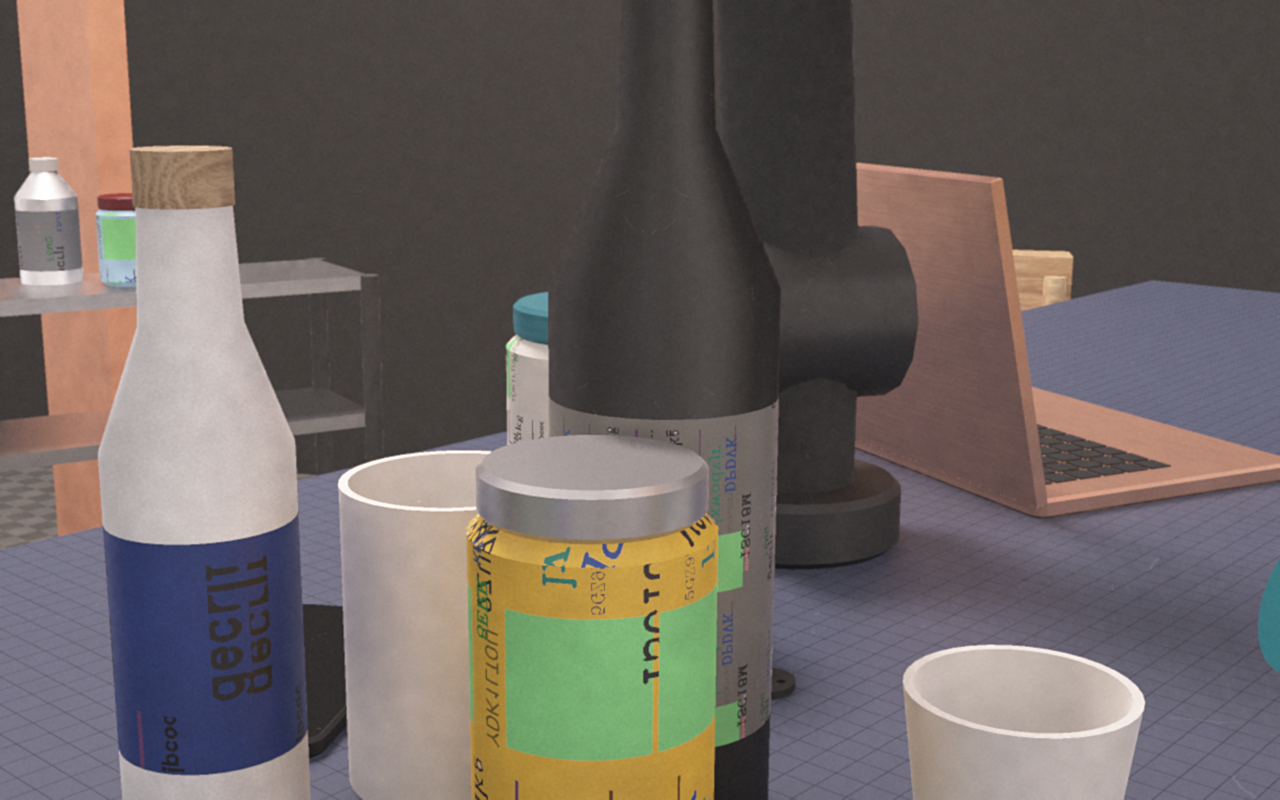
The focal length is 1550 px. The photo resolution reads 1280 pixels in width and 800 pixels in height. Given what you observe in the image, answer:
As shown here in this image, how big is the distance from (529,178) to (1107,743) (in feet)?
11.447

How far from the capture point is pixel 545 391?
666mm

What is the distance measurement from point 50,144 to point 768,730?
2.188 m

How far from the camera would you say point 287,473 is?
0.485m

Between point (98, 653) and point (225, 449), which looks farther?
point (98, 653)

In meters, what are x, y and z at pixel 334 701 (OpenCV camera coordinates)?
(-0.122, 0.120, 0.615)

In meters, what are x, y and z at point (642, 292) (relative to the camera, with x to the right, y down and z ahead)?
(0.001, -0.033, 0.469)

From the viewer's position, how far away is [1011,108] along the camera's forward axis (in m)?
3.529

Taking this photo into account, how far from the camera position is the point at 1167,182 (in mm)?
3485

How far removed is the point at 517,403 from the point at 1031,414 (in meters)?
0.337

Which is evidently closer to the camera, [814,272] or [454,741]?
[454,741]

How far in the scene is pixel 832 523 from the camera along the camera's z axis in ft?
2.618

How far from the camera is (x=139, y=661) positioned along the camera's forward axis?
476mm

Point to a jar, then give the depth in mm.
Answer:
(592,622), 414 mm

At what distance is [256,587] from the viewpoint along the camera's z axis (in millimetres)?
477

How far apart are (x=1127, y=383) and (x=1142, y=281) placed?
2.395 metres

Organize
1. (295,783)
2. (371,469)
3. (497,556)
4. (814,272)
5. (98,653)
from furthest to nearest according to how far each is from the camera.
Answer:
(814,272) > (98,653) > (371,469) > (295,783) > (497,556)

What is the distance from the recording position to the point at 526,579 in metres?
0.416
